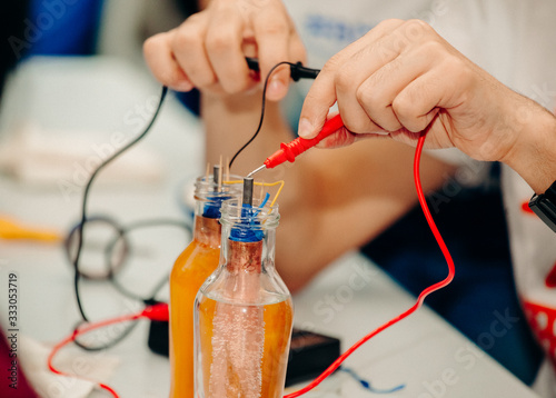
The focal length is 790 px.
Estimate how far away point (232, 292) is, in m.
0.416
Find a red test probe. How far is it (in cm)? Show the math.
Location: (299, 146)
Edges: (247, 176), (343, 121)
Apparent span = √((343 − 247)² + (176 − 121)²) = 111 px
Physical span ≈ 6.3 cm
Depth = focal length × physical span ÷ apparent span = 790 × 6.3 ÷ 111 = 44.8 cm
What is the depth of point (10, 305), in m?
0.581
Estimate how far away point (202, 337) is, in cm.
41.9
